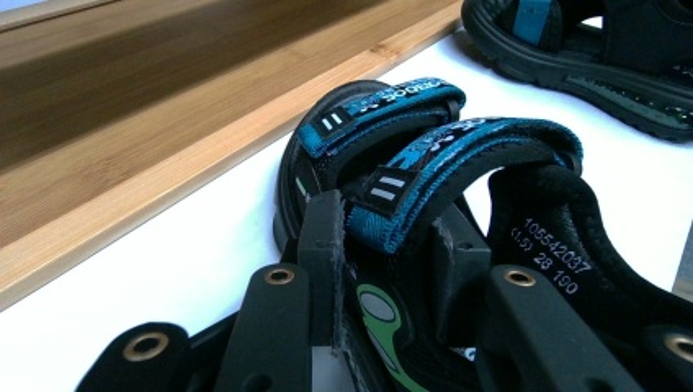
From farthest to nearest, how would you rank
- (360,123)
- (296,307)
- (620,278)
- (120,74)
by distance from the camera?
1. (120,74)
2. (360,123)
3. (620,278)
4. (296,307)

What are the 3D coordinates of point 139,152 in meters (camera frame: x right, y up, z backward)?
(-0.109, 0.023, -0.186)

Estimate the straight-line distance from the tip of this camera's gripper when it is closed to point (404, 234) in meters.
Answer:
0.035

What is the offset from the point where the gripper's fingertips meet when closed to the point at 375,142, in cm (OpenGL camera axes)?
(0.2, 2.9, -3.1)

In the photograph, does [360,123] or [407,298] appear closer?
[407,298]

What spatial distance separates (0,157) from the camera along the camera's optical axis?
177mm

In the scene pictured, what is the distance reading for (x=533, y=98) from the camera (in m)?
0.251

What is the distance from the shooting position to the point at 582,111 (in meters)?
0.246

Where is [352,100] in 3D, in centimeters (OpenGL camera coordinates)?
(0.3, 4.6, -17.2)

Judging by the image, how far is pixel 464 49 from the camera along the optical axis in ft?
0.941

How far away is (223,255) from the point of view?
0.159 metres

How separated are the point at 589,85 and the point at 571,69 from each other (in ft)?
0.055

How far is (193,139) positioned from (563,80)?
0.820 ft

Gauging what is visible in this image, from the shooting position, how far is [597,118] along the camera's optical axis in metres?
0.243

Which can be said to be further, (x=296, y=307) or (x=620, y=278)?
(x=620, y=278)

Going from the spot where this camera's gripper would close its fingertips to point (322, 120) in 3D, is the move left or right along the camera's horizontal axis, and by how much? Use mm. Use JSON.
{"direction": "left", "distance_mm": 20}

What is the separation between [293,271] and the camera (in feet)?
0.232

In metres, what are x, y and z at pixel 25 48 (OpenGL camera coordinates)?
(-0.216, 0.100, -0.237)

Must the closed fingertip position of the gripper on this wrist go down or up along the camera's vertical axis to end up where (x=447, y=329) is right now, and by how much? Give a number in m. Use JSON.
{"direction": "down", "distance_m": 0.021}

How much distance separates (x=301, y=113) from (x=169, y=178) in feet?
0.269

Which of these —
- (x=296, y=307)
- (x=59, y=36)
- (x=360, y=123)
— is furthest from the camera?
(x=59, y=36)

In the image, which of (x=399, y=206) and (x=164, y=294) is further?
(x=164, y=294)

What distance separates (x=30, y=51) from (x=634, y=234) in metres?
0.384

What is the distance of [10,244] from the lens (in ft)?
0.487

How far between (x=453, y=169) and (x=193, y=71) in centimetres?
21.6

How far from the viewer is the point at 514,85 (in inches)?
10.23

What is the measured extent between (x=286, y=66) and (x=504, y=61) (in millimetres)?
156
